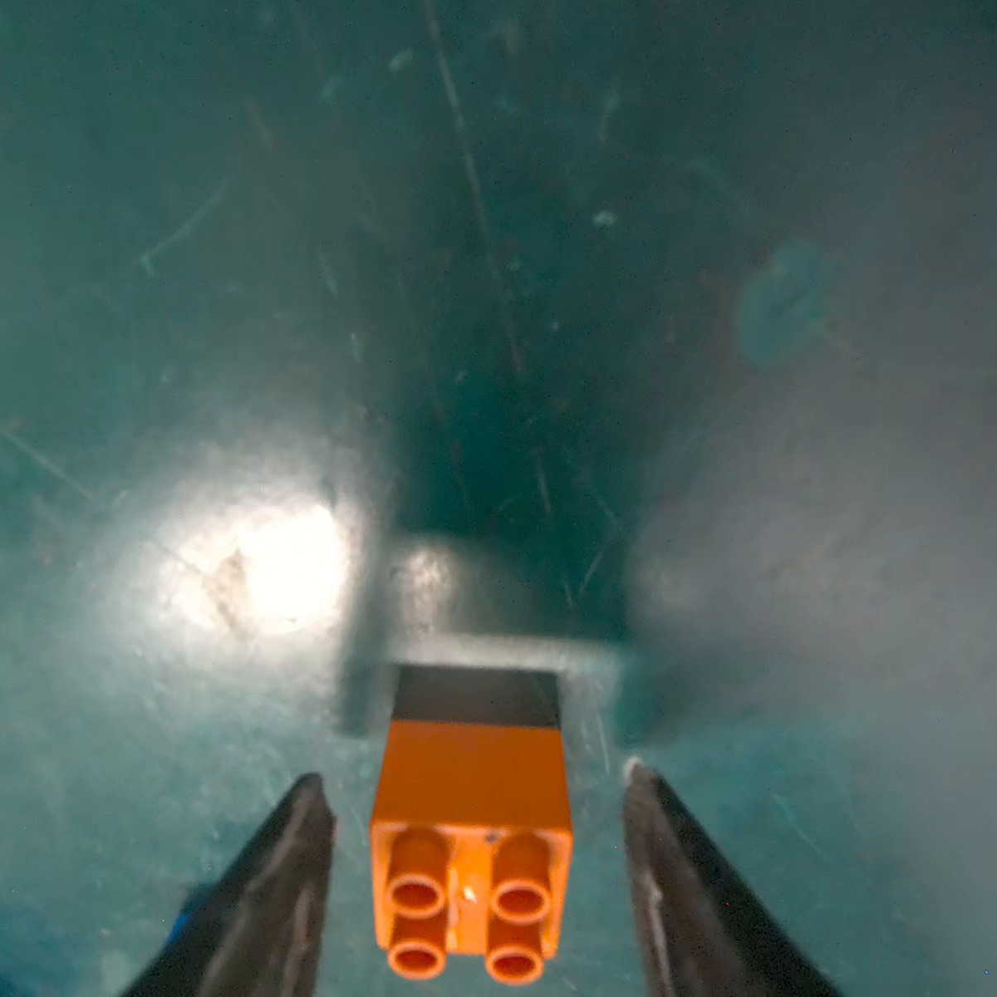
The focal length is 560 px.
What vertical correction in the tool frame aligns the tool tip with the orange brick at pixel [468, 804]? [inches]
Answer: Up 0.3in
